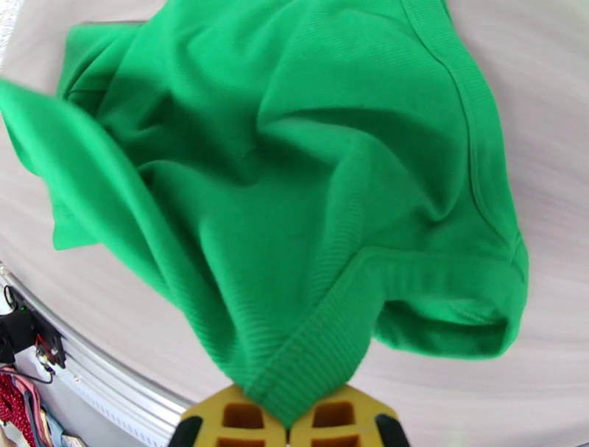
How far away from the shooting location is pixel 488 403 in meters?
0.164

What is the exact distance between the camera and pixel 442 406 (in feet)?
0.575

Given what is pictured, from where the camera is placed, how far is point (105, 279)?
0.817 ft

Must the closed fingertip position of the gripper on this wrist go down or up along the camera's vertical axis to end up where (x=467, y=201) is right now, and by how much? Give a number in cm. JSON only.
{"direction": "up", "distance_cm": 6.2}

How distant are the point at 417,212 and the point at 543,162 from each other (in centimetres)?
9.6

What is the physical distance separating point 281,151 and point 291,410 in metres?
0.131

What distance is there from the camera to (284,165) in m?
0.164

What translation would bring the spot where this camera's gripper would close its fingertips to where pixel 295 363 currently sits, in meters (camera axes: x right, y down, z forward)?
(-0.002, -0.016, -0.020)

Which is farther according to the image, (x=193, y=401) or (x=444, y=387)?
(x=193, y=401)

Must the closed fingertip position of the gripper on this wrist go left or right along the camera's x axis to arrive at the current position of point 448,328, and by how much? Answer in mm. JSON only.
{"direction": "right", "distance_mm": 87}

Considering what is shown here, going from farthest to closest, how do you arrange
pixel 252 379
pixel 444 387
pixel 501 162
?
1. pixel 444 387
2. pixel 501 162
3. pixel 252 379

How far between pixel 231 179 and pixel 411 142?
0.330 feet

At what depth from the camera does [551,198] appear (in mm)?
134

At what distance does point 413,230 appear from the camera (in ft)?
0.459

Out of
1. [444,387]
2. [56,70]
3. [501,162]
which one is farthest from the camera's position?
[56,70]

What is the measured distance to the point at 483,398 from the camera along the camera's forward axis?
0.165 m

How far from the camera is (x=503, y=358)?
157 mm

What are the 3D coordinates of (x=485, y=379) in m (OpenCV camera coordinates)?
(0.136, 0.108, 0.163)

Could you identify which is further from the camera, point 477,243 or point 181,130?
point 181,130

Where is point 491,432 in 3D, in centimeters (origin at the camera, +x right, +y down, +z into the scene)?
(16.5, 17.1, 16.5)

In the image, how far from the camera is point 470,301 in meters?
0.137

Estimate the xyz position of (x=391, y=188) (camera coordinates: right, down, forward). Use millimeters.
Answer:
(45, -17, 137)

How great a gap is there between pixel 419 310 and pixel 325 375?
101 millimetres

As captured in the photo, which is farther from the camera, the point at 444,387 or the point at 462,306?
the point at 444,387

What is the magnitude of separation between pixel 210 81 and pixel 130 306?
200 mm

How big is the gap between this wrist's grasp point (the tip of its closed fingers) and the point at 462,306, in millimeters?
102

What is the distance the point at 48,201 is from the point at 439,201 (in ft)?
1.229
